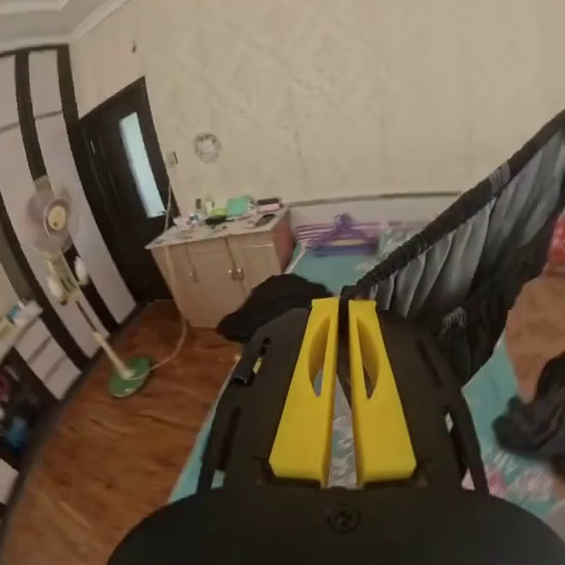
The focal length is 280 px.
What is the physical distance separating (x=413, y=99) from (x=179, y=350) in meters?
2.177

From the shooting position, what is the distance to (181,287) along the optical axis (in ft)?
6.526

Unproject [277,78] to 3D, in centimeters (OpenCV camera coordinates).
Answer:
(-8.9, -114.6, 138.1)

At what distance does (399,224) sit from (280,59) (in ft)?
3.917

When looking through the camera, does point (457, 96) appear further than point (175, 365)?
No

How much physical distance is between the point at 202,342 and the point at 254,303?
1198 millimetres

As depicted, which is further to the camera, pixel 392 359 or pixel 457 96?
pixel 457 96

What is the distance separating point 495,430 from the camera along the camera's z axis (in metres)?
0.548

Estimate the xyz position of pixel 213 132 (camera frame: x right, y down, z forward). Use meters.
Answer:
(-0.472, -0.942, 1.665)

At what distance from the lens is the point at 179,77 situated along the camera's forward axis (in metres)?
1.513

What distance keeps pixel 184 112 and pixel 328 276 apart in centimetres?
141.3

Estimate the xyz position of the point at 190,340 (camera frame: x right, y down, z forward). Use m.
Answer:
(-0.696, 0.414, 2.059)

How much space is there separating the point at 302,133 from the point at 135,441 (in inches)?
78.99

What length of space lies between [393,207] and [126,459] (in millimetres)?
2139

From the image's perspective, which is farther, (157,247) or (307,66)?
(157,247)

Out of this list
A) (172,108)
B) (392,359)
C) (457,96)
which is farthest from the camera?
(172,108)

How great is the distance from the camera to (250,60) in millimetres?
1358

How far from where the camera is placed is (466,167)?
1.300 metres

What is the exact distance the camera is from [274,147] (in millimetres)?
1620

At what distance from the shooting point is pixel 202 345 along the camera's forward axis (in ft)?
6.482

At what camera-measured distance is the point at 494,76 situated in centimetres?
96.9

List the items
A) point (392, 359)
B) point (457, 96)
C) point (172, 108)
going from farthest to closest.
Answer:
point (172, 108) → point (457, 96) → point (392, 359)

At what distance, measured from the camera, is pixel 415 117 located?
126.7 centimetres
